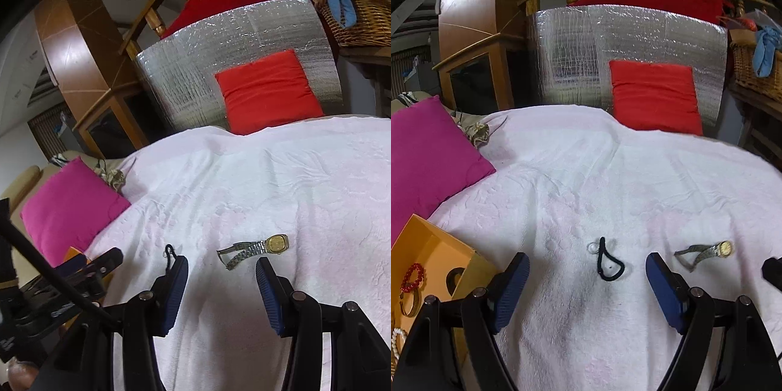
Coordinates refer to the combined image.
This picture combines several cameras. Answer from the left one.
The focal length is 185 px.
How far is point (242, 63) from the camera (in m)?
0.668
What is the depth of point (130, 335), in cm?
5.1
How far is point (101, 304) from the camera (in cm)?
26.5
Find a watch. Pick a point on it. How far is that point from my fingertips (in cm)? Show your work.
Where the fingertips would meet: pixel (222, 262), depth ≈ 12.9 cm
Watch: pixel (255, 246), depth ≈ 24.0 cm
Forward = object depth - fingertip depth = 24.0 - 12.9 = 11.1 cm
Right of the fingertips ≈ 4.5 cm
Down from the fingertips ≈ 0.9 cm
Distance = √(forward² + right² + down²) = √(11.1² + 4.5² + 0.9²) = 12.0 cm
